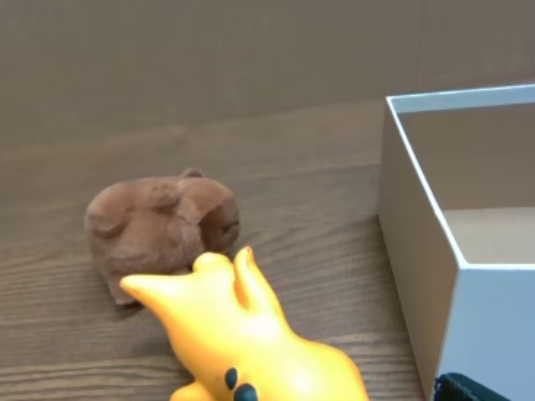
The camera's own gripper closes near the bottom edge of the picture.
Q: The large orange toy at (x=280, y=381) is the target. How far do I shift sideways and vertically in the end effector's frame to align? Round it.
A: Right by 0.03 m / down by 0.08 m
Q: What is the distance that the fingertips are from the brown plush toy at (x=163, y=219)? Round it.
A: Approx. 0.24 m
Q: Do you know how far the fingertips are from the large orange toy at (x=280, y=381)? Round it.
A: Approx. 0.12 m
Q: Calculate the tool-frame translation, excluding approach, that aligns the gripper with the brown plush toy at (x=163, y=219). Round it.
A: Left by 0.03 m / down by 0.07 m
